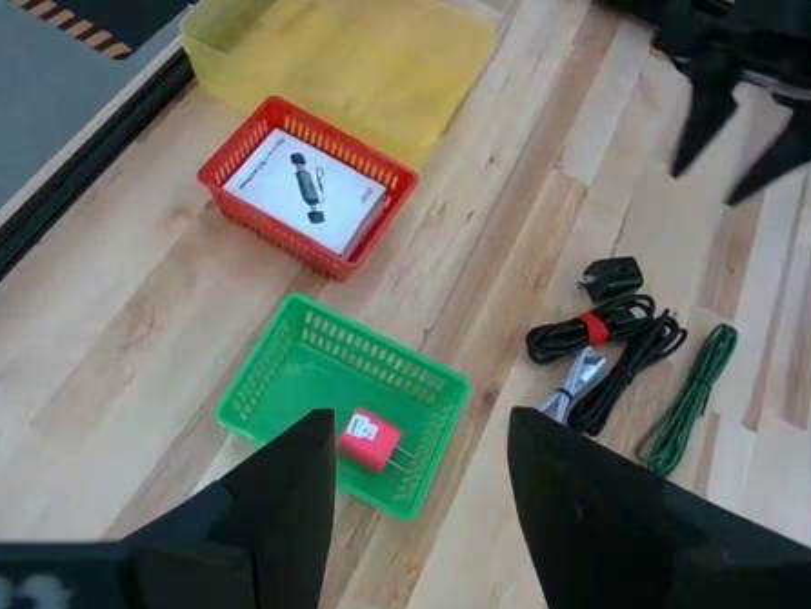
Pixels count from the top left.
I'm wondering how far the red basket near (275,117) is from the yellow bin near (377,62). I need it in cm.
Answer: roughly 17.0 centimeters
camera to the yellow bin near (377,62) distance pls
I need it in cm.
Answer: roughly 63.1 centimeters
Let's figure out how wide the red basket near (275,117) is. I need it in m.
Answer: roughly 0.151 meters
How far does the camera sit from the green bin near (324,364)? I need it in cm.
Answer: roughly 48.3 centimeters
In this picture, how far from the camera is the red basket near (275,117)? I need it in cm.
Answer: roughly 52.5 centimeters
